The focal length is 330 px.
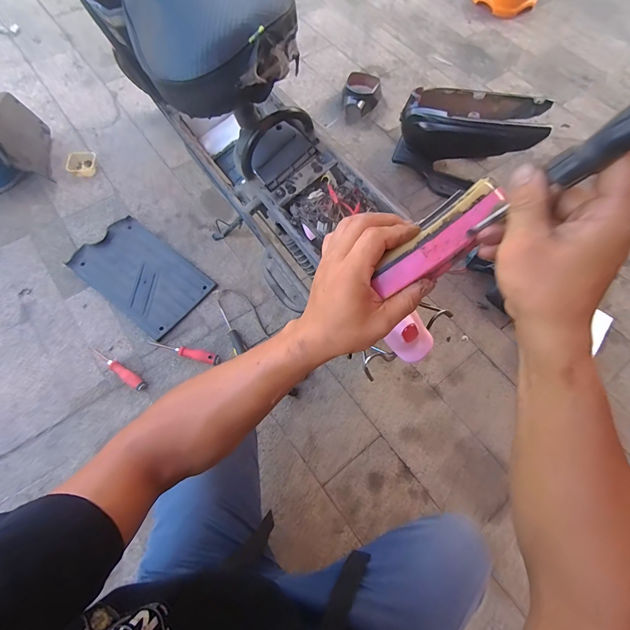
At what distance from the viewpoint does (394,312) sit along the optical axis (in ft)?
0.908

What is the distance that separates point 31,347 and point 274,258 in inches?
27.64

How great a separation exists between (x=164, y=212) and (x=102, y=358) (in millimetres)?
511

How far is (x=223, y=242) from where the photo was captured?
3.539ft

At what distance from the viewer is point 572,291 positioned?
206 millimetres

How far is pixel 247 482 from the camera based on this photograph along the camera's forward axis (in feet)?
1.864

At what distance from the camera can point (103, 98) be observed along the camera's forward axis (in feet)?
4.251

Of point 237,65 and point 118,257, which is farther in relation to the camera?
point 118,257

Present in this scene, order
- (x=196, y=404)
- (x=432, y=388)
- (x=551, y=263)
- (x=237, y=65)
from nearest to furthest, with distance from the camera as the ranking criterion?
(x=551, y=263), (x=196, y=404), (x=237, y=65), (x=432, y=388)

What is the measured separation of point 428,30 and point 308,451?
187.2 cm

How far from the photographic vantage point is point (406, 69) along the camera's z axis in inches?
56.86

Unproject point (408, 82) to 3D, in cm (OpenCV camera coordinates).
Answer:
(39.7, -98.5, 141.2)

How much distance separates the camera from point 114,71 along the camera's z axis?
1.319m

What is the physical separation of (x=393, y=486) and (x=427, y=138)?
1.089 metres

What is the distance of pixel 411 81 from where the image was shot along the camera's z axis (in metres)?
1.414

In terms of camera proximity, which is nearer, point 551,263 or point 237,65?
point 551,263

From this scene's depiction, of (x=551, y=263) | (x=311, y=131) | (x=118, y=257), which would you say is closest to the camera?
(x=551, y=263)

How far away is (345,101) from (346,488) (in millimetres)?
1355

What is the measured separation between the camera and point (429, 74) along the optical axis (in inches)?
56.58

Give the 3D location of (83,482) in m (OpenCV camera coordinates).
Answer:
(-0.187, 0.135, 0.270)

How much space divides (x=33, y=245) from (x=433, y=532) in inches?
49.89

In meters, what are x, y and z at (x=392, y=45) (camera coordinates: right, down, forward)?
(0.352, -1.219, 1.509)

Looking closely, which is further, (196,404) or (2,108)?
(2,108)
